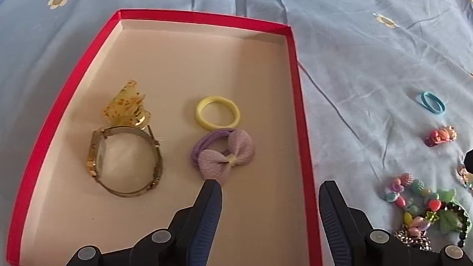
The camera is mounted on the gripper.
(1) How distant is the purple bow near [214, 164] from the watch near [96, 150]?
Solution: 90mm
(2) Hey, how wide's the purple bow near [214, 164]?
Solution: 46mm
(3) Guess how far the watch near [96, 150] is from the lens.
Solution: 159mm
